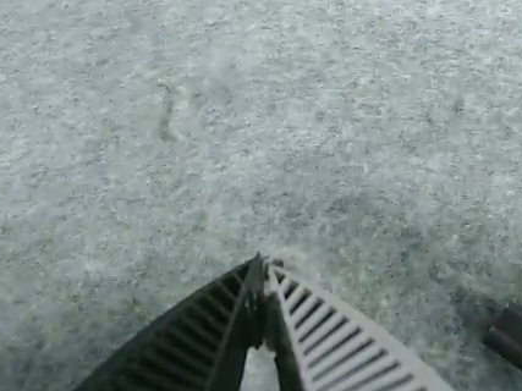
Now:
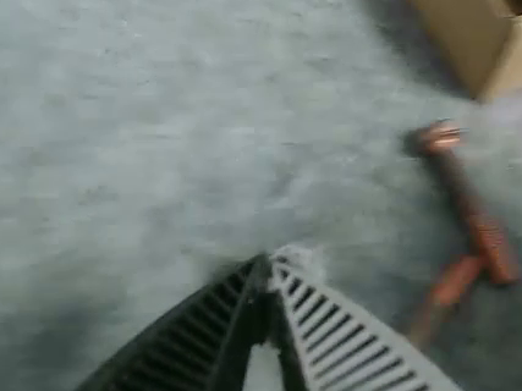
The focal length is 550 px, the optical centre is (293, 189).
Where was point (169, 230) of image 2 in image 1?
[431, 230]
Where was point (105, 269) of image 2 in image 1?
[362, 249]
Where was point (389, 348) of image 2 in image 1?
on the gripper
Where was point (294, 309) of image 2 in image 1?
on the gripper
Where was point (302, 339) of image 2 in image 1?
on the gripper
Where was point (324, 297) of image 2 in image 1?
on the gripper
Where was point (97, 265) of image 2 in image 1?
[355, 243]
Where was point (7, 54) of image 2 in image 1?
[299, 52]
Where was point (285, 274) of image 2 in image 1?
on the gripper
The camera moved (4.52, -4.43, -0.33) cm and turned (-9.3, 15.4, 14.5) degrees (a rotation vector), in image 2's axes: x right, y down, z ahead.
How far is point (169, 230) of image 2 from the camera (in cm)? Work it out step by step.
In image 1: (431, 230)
Lens distortion: small
Without the rotation = (431, 230) rotated by (9.3, -15.4, -14.5) degrees = (276, 124)
Shift in x = 276 - 169 = 107 px
Pixels from centre = 276 - 293 = -17 px
Depth = (focal length * move right - pixels from centre * move ahead) / shift = (550 * 4.52 - (-17) * (-0.33)) / 107 = (2486 - 5.61) / 107 = 2480.39 / 107 = 23.2 cm
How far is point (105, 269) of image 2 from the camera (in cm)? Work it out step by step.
In image 1: (362, 249)
Lens distortion: small
Without the rotation = (362, 249) rotated by (9.3, -15.4, -14.5) degrees = (216, 160)
Shift in x = 216 - 105 = 111 px
Pixels from centre = 216 - 293 = -77 px
Depth = (focal length * move right - pixels from centre * move ahead) / shift = (550 * 4.52 - (-77) * (-0.33)) / 111 = (2486 - 25.41) / 111 = 2460.59 / 111 = 22.2 cm
